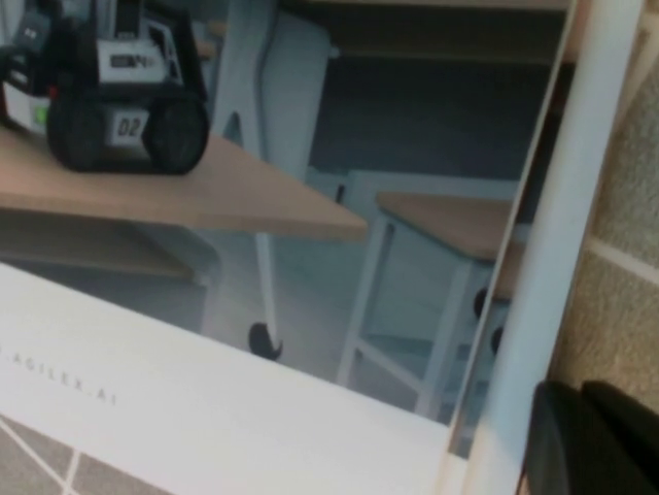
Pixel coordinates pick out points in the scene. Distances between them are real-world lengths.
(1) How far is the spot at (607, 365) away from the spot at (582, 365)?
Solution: Just about 0.5 cm.
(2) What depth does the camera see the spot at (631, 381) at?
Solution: Estimated at 12.6 cm.
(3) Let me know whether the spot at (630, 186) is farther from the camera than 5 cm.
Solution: yes
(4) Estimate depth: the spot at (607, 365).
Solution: About 12.8 cm from the camera.
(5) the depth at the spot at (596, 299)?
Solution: The depth is 12.6 cm.
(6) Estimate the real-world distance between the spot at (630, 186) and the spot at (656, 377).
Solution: Around 3.8 cm, point to point.
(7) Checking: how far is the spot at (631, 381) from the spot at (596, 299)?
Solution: That's roughly 1.8 cm.
